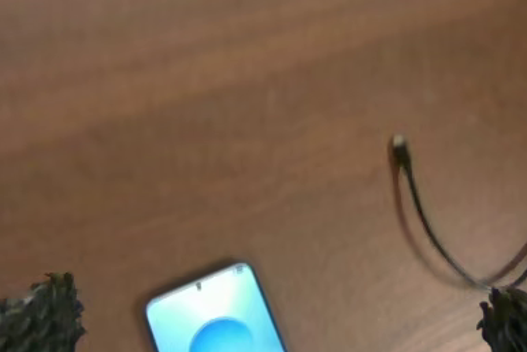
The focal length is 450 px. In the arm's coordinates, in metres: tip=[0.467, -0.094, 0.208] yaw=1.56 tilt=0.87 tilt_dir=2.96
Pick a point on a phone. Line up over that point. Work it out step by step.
Phone: at (222, 351)
Spot straight below the gripper: (225, 326)
Error right in the image ≈ -0.001 m
Error up in the image ≈ -0.015 m
Image right, in the arm's axes = (cos(yaw), sin(yaw)) = (cos(1.56), sin(1.56)) = (0.011, 1.000)
Image up, in the arm's axes = (-sin(yaw), cos(yaw)) = (-1.000, 0.011)
Move = error right × image right + error up × image up = -0.001 × (0.011, 1.000) + (-0.015) × (-1.000, 0.011) = (0.015, -0.001) m
Goal = tip + move = (0.467, -0.094) + (0.015, -0.001) = (0.482, -0.095) m
Length of the move = √(0.015² + (-0.001)²) = 0.015 m
Lined up to begin with (within 0.02 m)? 0.015 < 0.02, so yes
